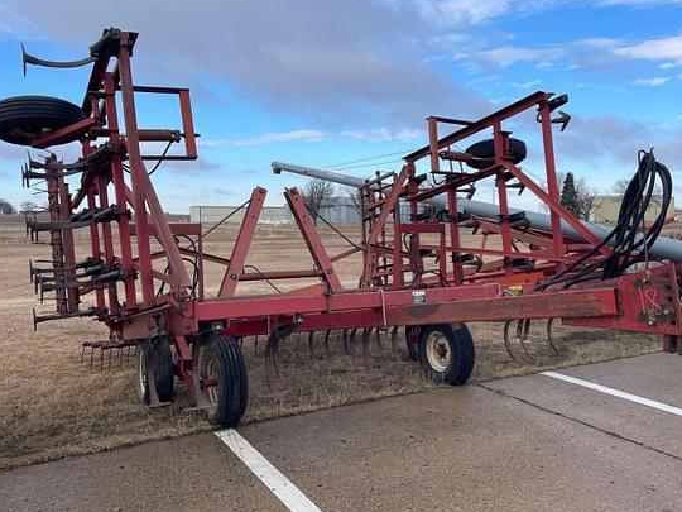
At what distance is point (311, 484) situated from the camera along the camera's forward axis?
3.75 meters

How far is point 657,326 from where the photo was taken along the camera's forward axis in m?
3.77

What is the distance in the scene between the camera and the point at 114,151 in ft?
16.6

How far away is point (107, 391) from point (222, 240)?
104ft

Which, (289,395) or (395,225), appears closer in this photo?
(289,395)

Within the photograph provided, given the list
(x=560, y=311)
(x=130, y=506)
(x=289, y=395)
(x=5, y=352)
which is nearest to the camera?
(x=130, y=506)

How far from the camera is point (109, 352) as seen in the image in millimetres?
7861

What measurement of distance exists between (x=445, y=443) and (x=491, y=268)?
4557mm

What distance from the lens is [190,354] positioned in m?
4.99

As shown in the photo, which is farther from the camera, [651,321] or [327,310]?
[327,310]

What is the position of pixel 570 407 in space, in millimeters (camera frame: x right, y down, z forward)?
(1840, 1217, 5139)

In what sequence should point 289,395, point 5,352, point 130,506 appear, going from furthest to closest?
1. point 5,352
2. point 289,395
3. point 130,506

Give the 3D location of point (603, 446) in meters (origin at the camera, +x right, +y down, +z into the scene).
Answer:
(1.73, 1.26, 4.23)

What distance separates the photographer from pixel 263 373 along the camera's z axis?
21.4 feet

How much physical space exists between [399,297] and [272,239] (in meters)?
34.3

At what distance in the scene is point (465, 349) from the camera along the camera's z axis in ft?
19.1

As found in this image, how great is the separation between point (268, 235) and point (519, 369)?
36439mm

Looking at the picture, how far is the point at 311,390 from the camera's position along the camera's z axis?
580 cm

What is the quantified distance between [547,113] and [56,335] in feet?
22.7

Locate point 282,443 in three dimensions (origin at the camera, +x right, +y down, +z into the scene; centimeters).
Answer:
(-41, 129, 446)

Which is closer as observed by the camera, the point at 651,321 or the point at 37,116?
the point at 651,321

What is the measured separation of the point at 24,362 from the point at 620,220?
245 inches

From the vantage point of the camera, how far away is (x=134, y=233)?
5.61 m
